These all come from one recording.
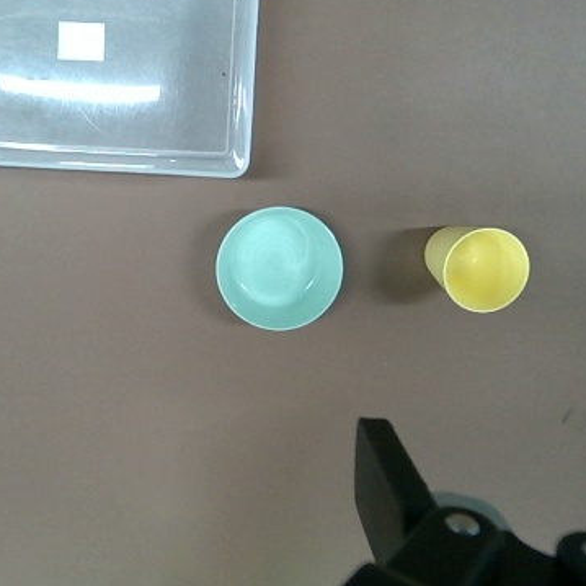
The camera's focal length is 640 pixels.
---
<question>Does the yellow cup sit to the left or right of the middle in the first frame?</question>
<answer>Right</answer>
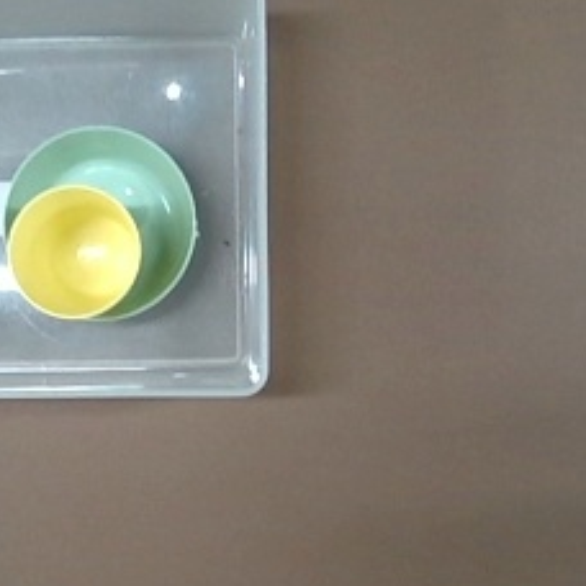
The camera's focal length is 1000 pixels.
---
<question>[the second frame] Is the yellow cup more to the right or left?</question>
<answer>Left</answer>
